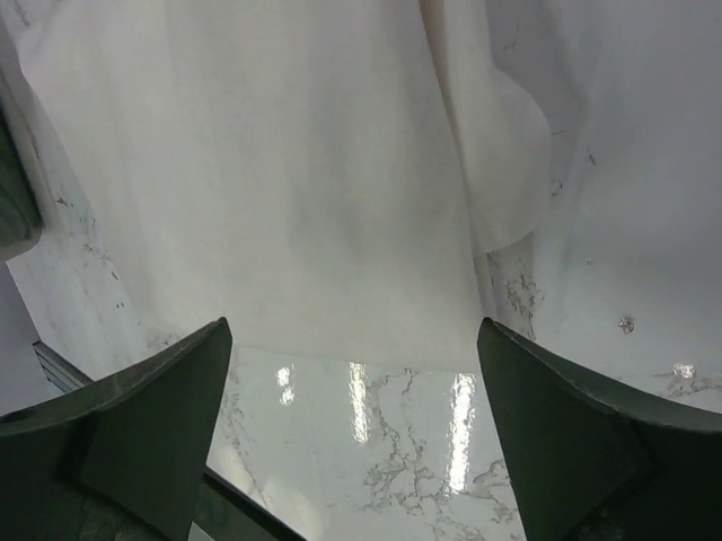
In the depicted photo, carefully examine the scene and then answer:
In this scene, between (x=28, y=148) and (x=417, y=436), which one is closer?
(x=417, y=436)

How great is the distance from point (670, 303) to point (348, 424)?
200 millimetres

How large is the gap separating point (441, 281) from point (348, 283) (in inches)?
2.06

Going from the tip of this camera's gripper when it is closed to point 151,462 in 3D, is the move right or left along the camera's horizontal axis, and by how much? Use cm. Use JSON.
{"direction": "left", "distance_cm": 4.2}

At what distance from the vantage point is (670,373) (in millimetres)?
157

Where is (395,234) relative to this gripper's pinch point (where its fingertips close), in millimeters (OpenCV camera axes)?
(18, -37, 51)

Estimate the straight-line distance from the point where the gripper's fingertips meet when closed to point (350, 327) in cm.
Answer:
9.2

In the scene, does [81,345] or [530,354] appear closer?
[530,354]

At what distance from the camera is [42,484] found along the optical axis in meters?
0.06

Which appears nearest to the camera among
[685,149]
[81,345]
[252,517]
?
[685,149]

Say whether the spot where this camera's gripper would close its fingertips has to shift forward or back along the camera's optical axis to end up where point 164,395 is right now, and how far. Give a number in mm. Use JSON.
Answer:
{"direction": "back", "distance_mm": 50}

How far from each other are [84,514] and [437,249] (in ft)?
0.50

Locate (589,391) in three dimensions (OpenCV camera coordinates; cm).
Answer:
(4.6, 2.4, 8.7)

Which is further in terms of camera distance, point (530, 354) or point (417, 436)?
point (417, 436)

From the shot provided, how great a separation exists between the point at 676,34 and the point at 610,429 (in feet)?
0.37

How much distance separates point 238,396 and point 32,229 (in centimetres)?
30.8

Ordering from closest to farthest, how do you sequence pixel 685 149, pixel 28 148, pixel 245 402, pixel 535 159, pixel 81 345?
pixel 685 149 < pixel 535 159 < pixel 245 402 < pixel 28 148 < pixel 81 345

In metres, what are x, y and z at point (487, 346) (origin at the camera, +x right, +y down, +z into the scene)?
(0.041, 0.024, 0.141)

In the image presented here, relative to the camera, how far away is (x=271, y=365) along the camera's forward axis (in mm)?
314

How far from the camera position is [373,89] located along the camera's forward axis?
7.10 inches

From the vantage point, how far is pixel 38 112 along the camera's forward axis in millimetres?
374

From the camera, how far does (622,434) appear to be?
69mm

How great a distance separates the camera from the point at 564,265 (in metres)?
0.16

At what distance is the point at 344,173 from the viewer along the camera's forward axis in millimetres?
201

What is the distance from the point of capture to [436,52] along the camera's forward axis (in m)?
0.16

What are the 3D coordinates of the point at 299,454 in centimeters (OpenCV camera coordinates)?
(-4.6, 14.4, 34.4)

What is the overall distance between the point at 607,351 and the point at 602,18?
0.11 m
